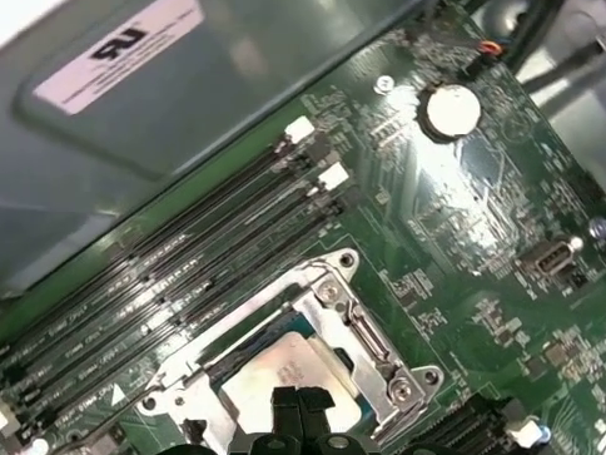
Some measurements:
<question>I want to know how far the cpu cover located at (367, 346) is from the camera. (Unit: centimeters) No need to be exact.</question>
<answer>19 cm.</answer>
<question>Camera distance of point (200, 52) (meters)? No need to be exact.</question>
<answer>I'd estimate 0.10 m.</answer>
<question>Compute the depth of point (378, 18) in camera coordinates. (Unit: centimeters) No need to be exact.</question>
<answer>I'd estimate 18 cm.</answer>
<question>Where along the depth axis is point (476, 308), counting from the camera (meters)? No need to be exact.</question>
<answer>0.20 m from the camera.</answer>
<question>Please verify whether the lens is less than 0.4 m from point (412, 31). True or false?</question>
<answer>True</answer>
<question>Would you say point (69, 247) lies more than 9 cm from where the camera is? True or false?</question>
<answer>True</answer>
